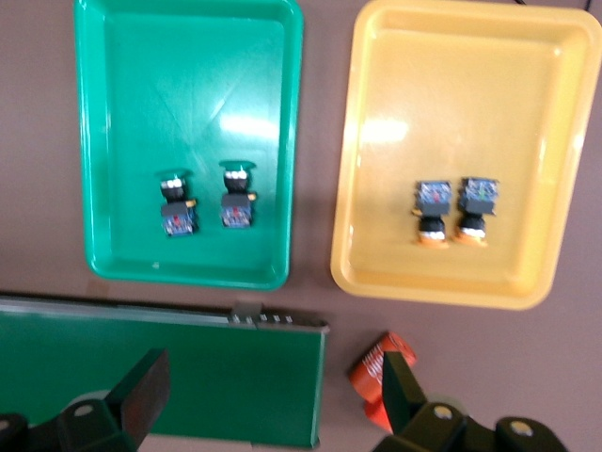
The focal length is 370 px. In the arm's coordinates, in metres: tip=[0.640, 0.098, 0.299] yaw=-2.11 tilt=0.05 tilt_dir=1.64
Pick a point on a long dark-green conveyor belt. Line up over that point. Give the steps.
Long dark-green conveyor belt: at (235, 381)
Where the gripper would land: (301, 240)
Gap right in the image ≈ -0.077 m
Gap up in the image ≈ -0.156 m
Image right, in the arm's axes = (cos(yaw), sin(yaw)) = (cos(-2.11), sin(-2.11)) = (-0.513, -0.858)
Image up, in the arm's axes = (-sin(yaw), cos(yaw)) = (0.858, -0.513)
Move = gap right · image right + gap up · image up = -0.077 · (-0.513, -0.858) + (-0.156) · (0.858, -0.513) = (-0.094, 0.146) m
New position = tip + move = (0.640, 0.098) + (-0.094, 0.146) = (0.546, 0.244) m
Length of the move = √((-0.094)² + 0.146²) = 0.174 m
Lined up before the move (within 0.02 m)? 0.174 ≥ 0.02, so no
